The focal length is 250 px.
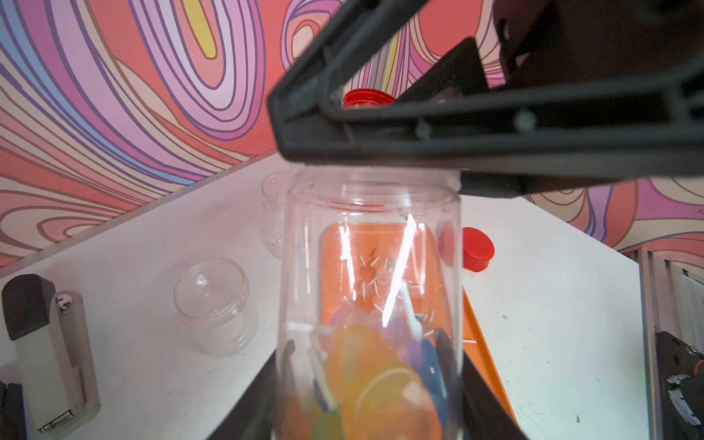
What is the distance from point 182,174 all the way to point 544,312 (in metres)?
0.656

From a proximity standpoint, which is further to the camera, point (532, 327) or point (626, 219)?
point (626, 219)

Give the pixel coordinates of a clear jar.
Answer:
(373, 236)

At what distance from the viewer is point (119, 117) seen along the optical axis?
350mm

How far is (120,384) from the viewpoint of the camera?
0.841 feet

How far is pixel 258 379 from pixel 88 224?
1.612 feet

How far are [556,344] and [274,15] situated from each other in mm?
675

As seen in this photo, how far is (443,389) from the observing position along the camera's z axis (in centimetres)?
7.4

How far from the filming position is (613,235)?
54.5 centimetres

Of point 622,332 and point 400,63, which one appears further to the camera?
point 400,63

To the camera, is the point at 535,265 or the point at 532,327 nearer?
the point at 532,327

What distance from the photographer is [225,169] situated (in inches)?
20.20

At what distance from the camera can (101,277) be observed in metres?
0.323

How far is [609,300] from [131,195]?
82.2cm

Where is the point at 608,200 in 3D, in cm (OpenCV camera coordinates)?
(54.3, -3.2, 52.3)

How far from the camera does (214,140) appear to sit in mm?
470

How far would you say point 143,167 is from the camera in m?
0.402

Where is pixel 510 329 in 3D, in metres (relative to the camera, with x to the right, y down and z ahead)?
(0.229, 0.155, 0.359)
